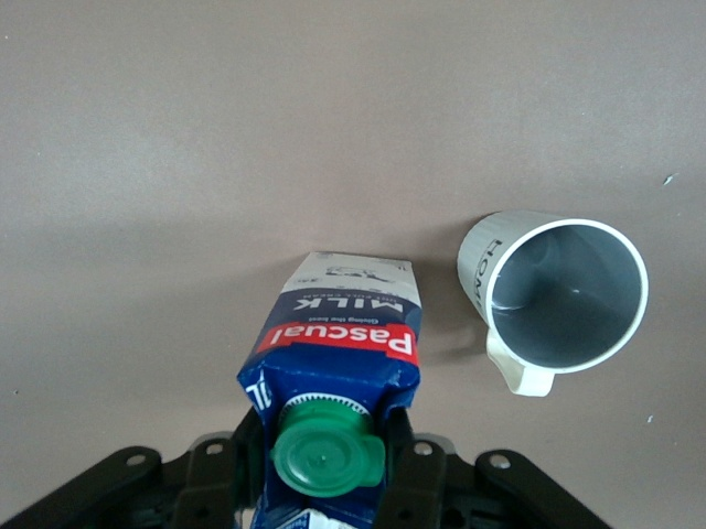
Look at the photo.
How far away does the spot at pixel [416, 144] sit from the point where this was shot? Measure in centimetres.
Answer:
29.8 centimetres.
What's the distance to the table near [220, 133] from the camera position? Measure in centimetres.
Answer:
30.1 centimetres.
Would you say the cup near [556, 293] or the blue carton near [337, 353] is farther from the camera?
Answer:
The cup.
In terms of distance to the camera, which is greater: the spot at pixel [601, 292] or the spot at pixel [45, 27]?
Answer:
The spot at pixel [45, 27].
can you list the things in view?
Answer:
a blue milk carton with a green cap, a white mug, and black gripper fingers over a plain greyish surface.
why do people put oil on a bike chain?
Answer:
it cuts down friction and helps keep the chain from wearing out or rusting.
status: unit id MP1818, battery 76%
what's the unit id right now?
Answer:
MP1818
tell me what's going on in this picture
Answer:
a black gripper is at a blue pascual milk carton with a green cap, and a white mug lies next to it on a plain greyish surface.
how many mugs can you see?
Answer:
just one
